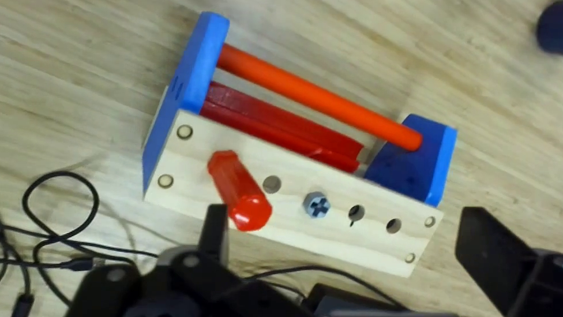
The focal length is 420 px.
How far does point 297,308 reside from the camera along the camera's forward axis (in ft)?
0.294

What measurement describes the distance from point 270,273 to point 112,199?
192mm

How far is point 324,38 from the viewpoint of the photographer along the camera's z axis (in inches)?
16.60

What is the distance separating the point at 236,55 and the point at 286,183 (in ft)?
0.347

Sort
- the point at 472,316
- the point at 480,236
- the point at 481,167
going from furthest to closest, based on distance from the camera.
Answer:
1. the point at 472,316
2. the point at 481,167
3. the point at 480,236

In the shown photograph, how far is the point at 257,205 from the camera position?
0.224 metres

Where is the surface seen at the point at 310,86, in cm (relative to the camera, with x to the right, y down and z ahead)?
(2.4, -6.0, 35.6)

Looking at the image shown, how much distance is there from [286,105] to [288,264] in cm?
19.1

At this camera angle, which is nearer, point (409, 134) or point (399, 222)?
point (399, 222)

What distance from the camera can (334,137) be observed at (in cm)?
44.9

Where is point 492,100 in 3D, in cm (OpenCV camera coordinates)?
(24.8, -6.8, 50.9)

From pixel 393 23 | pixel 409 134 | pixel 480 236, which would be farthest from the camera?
pixel 393 23

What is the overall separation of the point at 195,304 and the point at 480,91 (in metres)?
0.480

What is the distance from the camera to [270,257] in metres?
0.483

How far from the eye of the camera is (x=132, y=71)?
374 millimetres

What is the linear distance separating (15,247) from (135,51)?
218 mm

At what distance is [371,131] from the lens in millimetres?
390

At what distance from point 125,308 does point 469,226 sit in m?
0.120

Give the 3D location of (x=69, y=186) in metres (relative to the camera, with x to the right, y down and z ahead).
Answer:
(-0.198, 0.026, 0.389)

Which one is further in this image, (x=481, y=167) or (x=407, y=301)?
(x=407, y=301)

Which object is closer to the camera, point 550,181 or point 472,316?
point 550,181

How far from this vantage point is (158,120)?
355 mm

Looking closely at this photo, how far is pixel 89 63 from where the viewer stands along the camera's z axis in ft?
1.188
